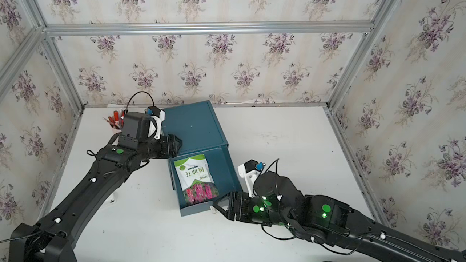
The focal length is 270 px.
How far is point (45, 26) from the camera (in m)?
0.937
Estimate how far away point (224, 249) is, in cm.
83.2
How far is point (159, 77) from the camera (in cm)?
115.4
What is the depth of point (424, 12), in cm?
78.6
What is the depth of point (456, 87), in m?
0.701
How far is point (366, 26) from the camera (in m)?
0.964
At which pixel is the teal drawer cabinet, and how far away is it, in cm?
(198, 127), 86.1 cm
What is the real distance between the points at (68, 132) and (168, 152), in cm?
67.3
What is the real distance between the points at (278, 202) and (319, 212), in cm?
7.5
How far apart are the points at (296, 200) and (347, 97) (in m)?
0.865
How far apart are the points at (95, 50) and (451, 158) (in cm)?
119.9
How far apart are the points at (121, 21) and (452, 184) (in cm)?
112.7
